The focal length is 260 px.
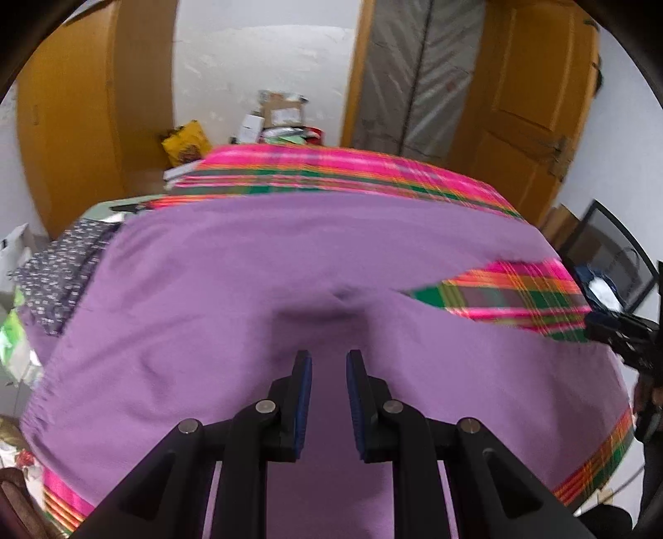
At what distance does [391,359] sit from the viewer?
0.617 feet

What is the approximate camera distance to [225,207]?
28.5 cm

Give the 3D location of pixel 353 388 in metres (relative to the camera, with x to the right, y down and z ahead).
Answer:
(0.009, 0.037, 0.092)

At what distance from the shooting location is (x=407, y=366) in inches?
7.28

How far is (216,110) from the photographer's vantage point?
1010 millimetres

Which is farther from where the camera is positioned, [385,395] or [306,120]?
[306,120]

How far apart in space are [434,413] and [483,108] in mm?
1681

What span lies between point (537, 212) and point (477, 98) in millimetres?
960

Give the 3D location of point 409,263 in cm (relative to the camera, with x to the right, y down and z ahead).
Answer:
(8.8, -3.0, 26.6)

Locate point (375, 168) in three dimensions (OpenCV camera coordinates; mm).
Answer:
(97, -254, 480)

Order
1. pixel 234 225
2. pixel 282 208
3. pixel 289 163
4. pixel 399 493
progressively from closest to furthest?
1. pixel 399 493
2. pixel 234 225
3. pixel 282 208
4. pixel 289 163

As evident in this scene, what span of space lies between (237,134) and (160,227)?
1217 millimetres

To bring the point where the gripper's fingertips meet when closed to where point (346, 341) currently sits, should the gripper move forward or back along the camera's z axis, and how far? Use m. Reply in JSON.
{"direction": "forward", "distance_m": 0.062}

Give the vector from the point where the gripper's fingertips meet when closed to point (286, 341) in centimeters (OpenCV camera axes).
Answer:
(-3.1, 0.3, 5.2)

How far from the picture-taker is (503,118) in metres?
0.850

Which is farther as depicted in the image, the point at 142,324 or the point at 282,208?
the point at 282,208

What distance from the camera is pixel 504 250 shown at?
0.318 meters

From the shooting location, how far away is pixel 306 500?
11.4 centimetres

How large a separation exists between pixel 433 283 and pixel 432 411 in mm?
142

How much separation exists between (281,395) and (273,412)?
0.044 ft

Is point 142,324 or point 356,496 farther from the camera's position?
point 142,324

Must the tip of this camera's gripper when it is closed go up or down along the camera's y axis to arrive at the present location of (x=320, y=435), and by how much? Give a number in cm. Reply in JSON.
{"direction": "down", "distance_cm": 5.9}

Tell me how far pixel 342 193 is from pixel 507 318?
0.269m

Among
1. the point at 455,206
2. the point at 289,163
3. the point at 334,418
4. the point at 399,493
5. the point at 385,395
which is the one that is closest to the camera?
the point at 399,493

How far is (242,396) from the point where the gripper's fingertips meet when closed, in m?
0.072

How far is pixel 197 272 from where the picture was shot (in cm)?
21.8

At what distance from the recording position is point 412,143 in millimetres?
1488
